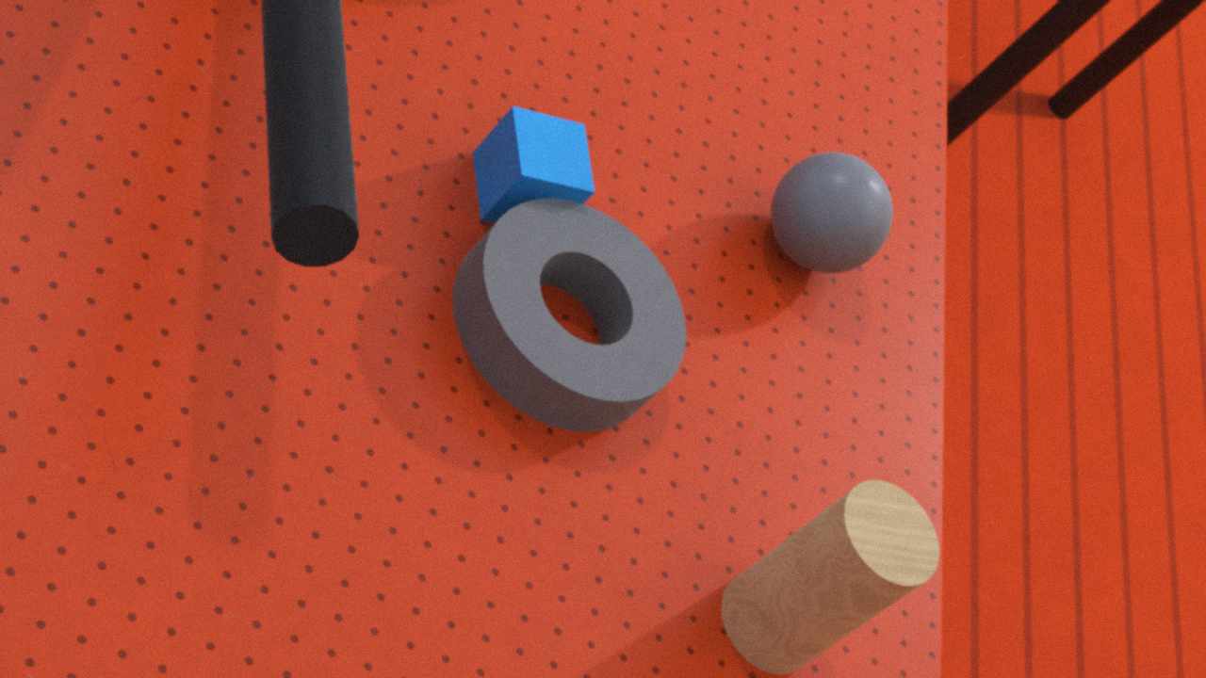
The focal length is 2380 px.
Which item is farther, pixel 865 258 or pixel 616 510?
pixel 865 258

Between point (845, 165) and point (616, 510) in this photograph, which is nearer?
point (616, 510)

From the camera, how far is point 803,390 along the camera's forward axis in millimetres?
759

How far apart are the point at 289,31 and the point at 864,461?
0.787 feet

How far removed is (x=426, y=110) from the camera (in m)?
0.73

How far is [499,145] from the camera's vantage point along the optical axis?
72.0 cm

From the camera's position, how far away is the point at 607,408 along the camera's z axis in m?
0.69

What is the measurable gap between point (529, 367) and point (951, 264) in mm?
1511

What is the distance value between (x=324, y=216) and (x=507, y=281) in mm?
106

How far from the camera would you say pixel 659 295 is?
2.357 feet

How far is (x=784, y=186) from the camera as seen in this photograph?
0.77m

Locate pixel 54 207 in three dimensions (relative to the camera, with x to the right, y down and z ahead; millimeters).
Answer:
(-148, -35, 640)

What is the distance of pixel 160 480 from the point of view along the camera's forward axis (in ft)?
2.02

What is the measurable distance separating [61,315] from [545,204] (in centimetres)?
15.7

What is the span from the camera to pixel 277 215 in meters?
0.59

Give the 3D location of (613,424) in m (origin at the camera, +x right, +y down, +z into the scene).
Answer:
(0.003, 0.025, 0.705)

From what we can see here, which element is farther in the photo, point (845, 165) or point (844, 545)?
point (845, 165)

